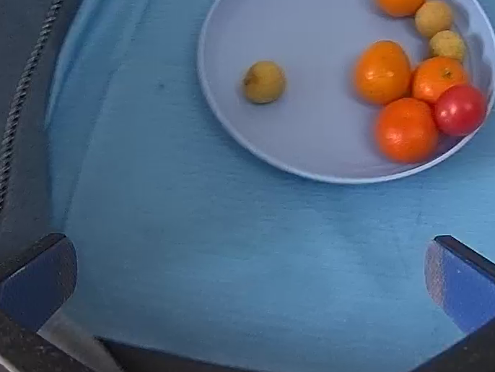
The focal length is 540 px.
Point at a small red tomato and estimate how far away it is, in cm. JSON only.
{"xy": [459, 111], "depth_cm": 28.3}
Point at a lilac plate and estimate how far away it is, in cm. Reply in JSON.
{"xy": [303, 10], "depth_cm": 37.8}
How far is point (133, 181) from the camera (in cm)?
33.6
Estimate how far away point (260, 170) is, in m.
0.327
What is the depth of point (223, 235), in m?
0.311
